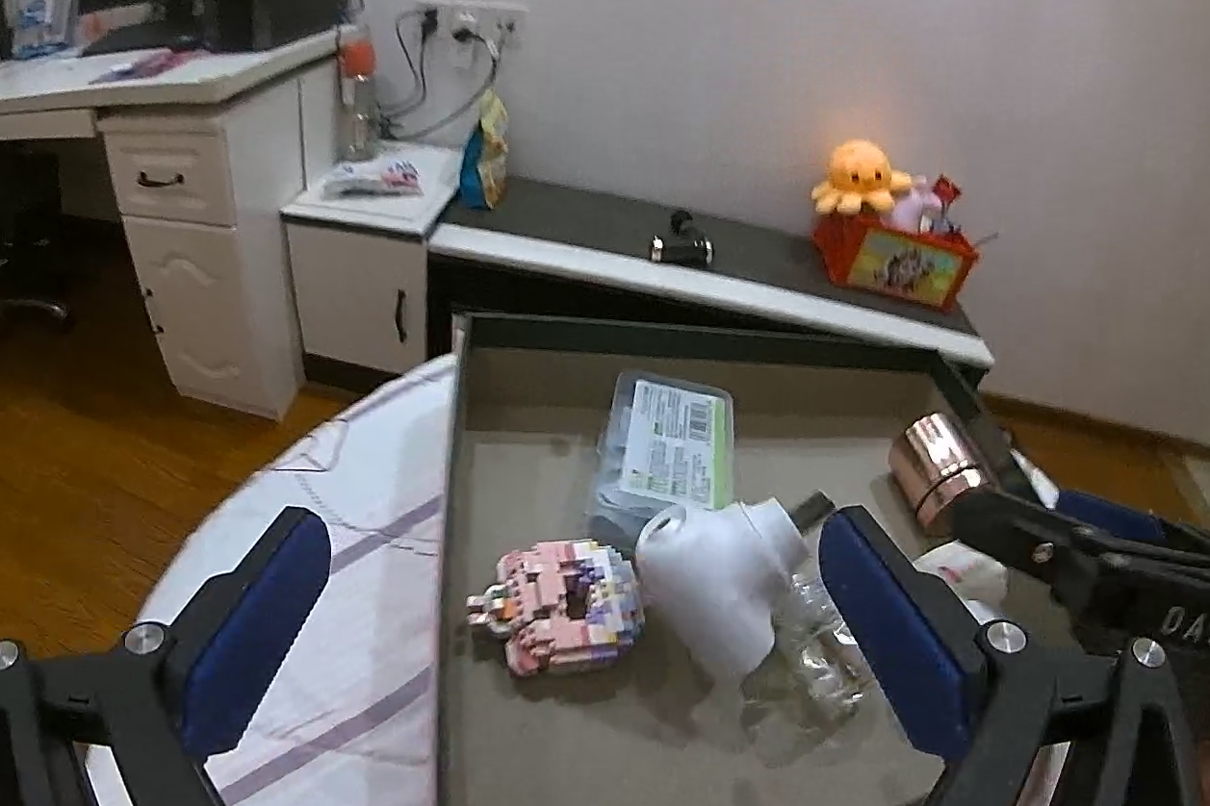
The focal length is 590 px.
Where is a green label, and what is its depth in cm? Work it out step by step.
Position in the image: (666, 449)
Edges: (628, 437), (727, 452)
Size in the image = √((727 − 628)² + (452 − 437)²) = 100 px
Physical size ≈ 4.6 cm
Distance from the camera = focal length × physical size ÷ size in the image = 590 × 4.6 ÷ 100 = 27.1 cm
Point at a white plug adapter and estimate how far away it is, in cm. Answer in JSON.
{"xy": [719, 584], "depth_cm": 18.1}
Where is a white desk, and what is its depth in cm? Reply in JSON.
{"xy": [101, 93], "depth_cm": 72.1}
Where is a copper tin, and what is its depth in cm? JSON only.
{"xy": [940, 468], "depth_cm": 25.7}
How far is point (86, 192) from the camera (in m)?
1.486
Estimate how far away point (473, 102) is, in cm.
122.2
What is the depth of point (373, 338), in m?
1.179
